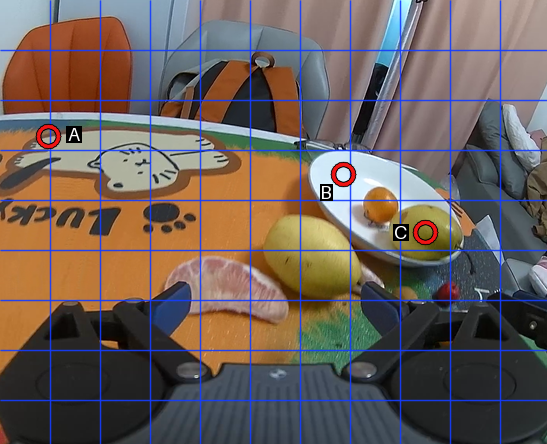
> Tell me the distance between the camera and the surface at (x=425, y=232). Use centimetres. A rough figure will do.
25 centimetres
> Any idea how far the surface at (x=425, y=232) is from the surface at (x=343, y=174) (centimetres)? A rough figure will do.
15 centimetres
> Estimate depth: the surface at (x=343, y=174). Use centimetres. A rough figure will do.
37 centimetres
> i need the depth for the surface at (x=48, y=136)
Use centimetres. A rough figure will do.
34 centimetres
